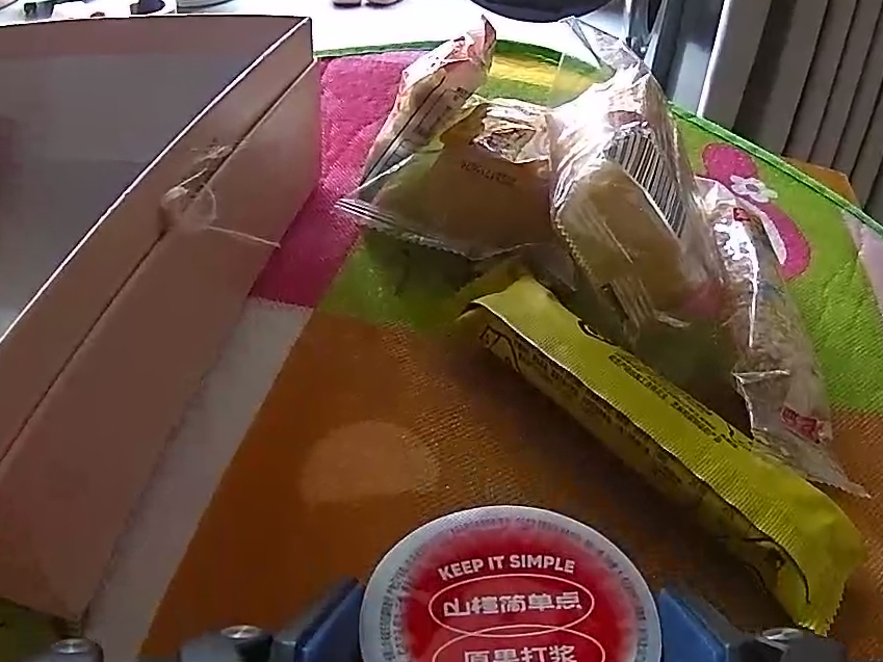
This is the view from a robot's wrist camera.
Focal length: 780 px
Operator: What would you say the width of the long yellow packet at pixel [773, 520] is?
1. 16 centimeters 2. 4 centimeters 3. 2 centimeters 4. 8 centimeters
Robot: 3
Operator: Which is the more faraway one, the box at pixel [103, 314] or the long yellow packet at pixel [773, 520]?
1. the long yellow packet 2. the box
Robot: 1
Operator: How far would I have to move to get from the box at pixel [103, 314] to the long yellow packet at pixel [773, 520] in a straight line?
1. 16 centimeters 2. 10 centimeters
Robot: 1
